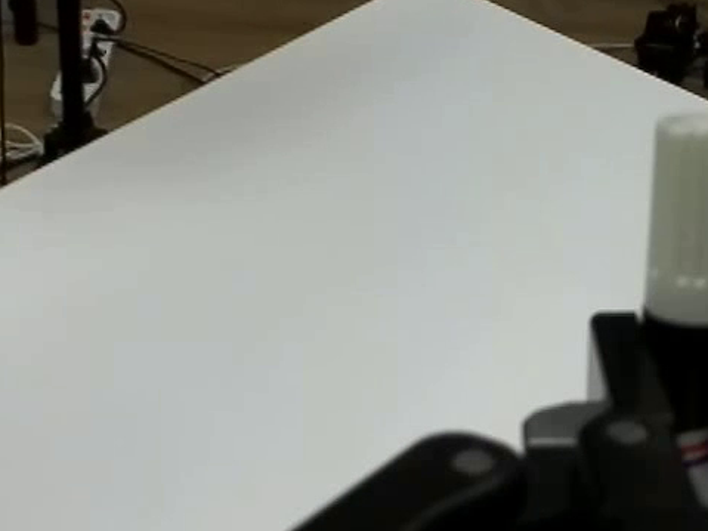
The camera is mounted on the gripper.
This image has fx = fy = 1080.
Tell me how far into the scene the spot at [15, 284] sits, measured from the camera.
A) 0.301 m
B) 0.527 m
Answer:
B
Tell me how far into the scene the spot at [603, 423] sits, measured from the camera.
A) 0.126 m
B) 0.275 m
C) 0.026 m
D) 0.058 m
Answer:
A
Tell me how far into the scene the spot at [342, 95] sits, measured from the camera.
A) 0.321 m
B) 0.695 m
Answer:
B
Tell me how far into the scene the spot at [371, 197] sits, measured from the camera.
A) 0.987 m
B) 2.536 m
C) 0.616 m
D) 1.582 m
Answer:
C
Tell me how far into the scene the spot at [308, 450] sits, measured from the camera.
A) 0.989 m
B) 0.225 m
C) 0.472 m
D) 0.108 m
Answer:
C
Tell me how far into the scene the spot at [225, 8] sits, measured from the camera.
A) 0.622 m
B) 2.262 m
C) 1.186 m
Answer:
B
